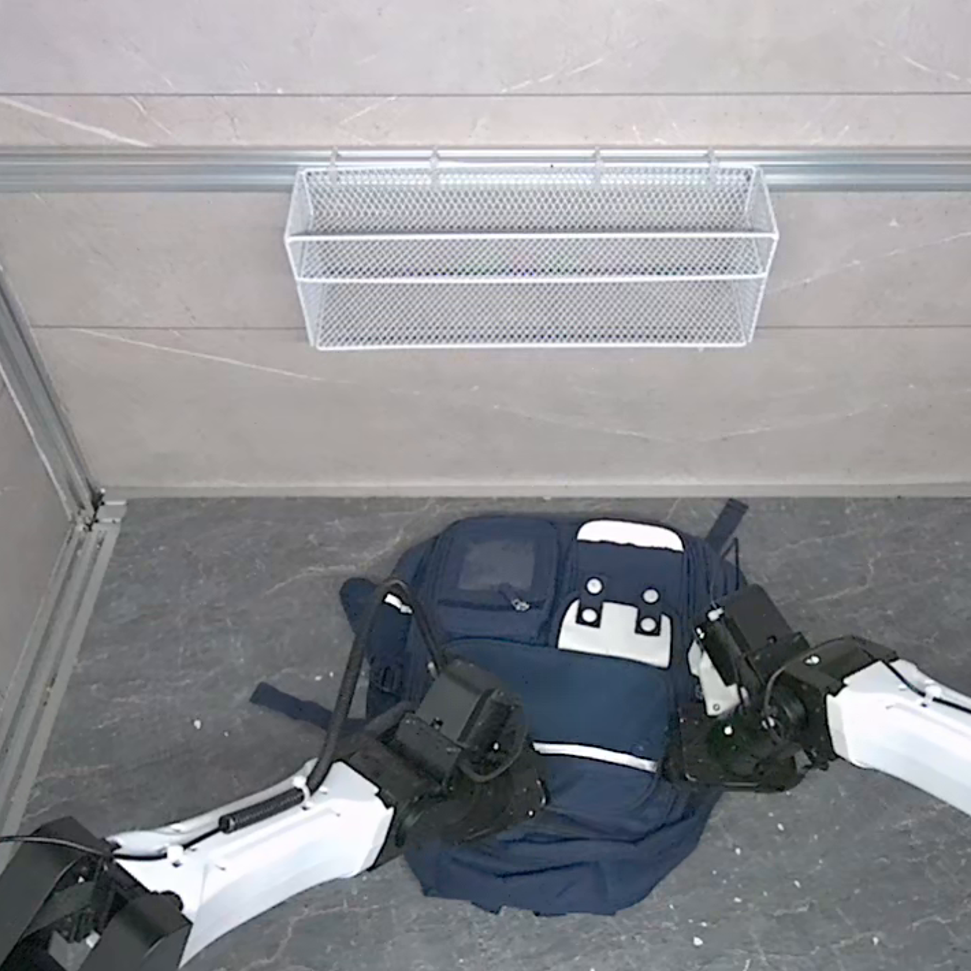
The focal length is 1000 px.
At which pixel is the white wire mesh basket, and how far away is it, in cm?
(639, 268), 89.7 cm
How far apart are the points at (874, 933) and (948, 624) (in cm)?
38.4
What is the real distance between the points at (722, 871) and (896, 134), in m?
0.70
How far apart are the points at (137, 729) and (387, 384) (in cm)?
46.6
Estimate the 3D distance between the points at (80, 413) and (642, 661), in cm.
72.4
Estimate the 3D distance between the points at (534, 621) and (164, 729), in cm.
39.5
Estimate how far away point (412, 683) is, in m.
0.98
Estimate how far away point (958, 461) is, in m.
1.24
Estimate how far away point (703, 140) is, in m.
0.93
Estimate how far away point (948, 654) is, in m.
1.09
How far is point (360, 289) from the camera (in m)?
1.01
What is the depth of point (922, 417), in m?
1.19
